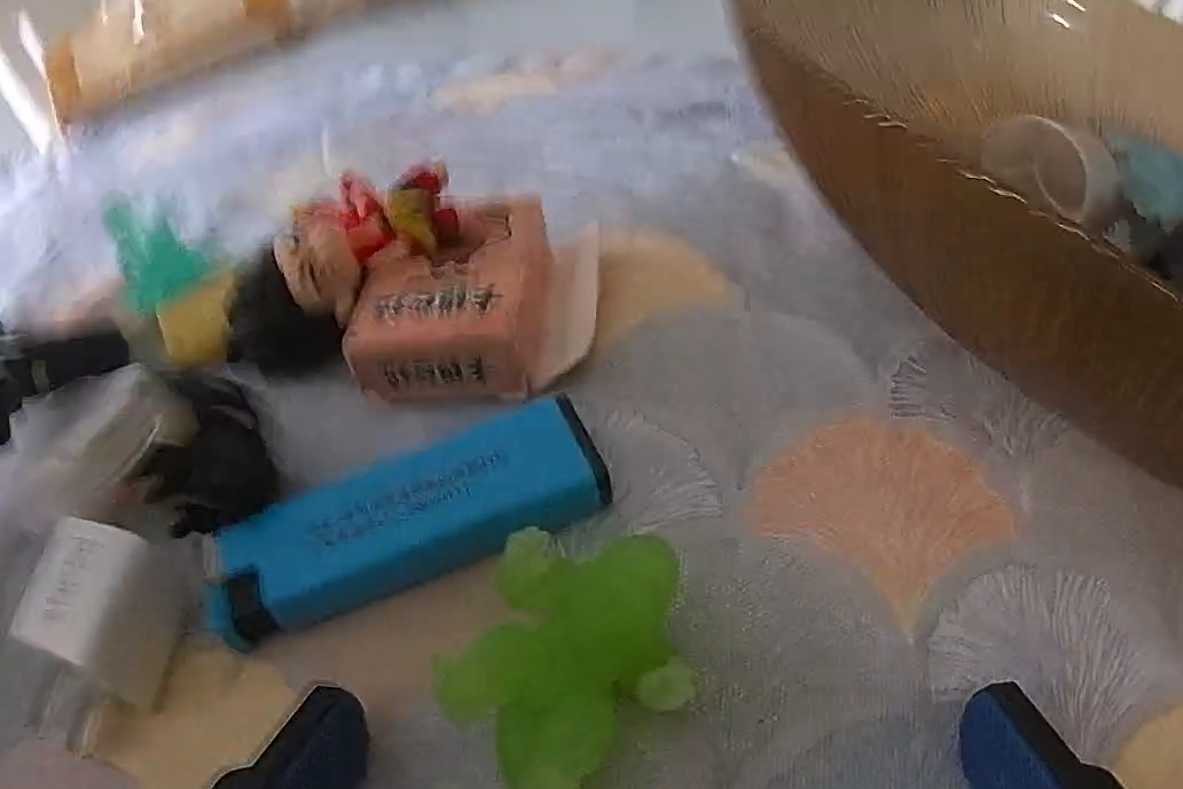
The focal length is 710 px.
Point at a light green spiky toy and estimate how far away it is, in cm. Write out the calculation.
Position in the image: (551, 678)
Opposite edges: (496, 750), (663, 541)
Apparent span = sqrt((663 - 496)^2 + (750 - 541)^2) = 268 px
Physical span ≈ 4.3 cm
Distance = focal length * physical span / apparent span = 710 * 4.3 / 268 = 11.4 cm
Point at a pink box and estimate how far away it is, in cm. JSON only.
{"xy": [451, 326], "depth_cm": 14.4}
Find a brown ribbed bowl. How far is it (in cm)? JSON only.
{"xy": [890, 56], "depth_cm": 20.9}
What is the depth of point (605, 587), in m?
0.11
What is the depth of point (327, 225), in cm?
14.9
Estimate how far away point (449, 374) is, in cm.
15.0
